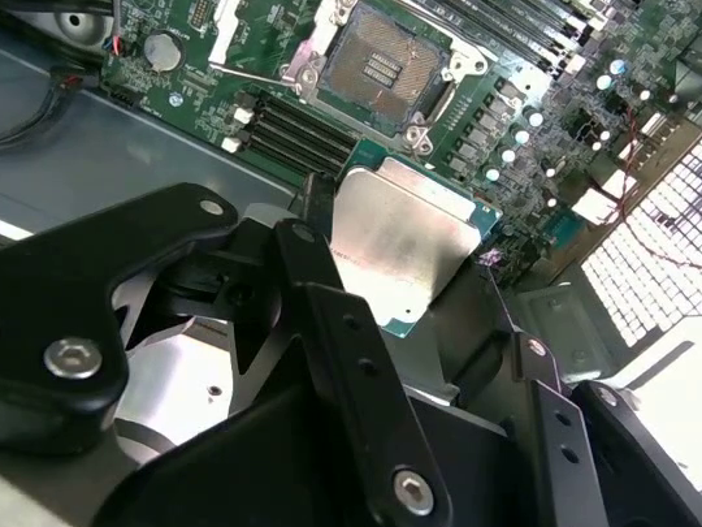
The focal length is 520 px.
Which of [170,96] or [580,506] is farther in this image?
[170,96]

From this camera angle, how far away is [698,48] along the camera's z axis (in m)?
0.278

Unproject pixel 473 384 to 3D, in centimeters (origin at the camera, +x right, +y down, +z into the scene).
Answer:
(2.9, 2.9, 12.2)

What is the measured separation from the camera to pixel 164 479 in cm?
5.7

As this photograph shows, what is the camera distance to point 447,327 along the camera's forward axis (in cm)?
14.5

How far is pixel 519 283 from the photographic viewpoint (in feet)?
1.182

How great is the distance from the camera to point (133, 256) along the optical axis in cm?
8.2

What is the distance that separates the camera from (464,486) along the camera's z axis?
0.075 m

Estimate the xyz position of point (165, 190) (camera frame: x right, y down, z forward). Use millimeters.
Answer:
(-37, -14, 102)

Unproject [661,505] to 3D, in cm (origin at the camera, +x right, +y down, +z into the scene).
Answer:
(5.4, 4.2, 8.8)

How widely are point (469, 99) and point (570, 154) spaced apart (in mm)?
74

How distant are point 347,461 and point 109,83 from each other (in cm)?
30.8

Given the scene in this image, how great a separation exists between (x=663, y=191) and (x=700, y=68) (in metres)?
0.069

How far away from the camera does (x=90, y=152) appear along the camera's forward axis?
0.262 meters

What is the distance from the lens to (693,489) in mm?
91

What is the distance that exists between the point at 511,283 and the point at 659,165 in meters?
0.123

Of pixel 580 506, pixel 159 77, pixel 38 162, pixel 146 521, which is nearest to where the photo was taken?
pixel 146 521

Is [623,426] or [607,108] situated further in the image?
[607,108]

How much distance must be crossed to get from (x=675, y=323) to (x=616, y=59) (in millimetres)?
153

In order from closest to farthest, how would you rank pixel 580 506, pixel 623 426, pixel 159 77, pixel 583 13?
pixel 580 506
pixel 623 426
pixel 583 13
pixel 159 77

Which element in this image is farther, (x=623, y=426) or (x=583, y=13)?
(x=583, y=13)

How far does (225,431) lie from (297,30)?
0.873ft

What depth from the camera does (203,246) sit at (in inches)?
3.84
